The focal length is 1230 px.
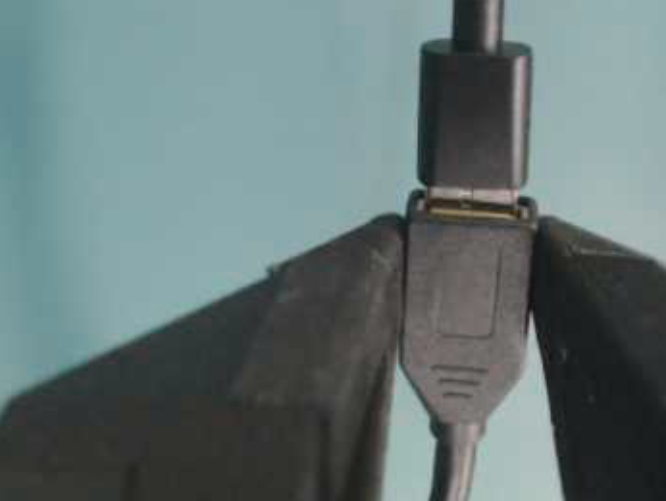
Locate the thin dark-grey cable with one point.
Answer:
(474, 110)

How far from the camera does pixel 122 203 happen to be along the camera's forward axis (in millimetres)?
245

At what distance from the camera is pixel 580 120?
28.7 cm

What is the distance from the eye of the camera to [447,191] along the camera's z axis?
0.156 metres

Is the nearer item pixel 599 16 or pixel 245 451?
pixel 245 451

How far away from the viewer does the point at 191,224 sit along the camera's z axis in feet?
0.828

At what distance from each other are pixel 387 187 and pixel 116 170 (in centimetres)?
6.1

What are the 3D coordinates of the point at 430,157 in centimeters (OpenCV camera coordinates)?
(1.2, -1.2, 15.6)

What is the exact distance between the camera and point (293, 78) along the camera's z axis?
10.01 inches

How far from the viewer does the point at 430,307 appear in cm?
15.7

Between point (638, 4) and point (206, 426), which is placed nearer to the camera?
point (206, 426)

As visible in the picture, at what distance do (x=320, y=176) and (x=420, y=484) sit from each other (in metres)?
0.080

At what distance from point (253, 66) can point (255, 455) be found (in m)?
0.181

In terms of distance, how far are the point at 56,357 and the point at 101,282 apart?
1.7 centimetres

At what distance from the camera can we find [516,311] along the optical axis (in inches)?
6.14

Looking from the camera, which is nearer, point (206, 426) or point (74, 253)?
point (206, 426)

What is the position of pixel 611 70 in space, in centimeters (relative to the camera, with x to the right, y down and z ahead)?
(6.6, -4.3, 28.8)

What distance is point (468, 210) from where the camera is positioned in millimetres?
155
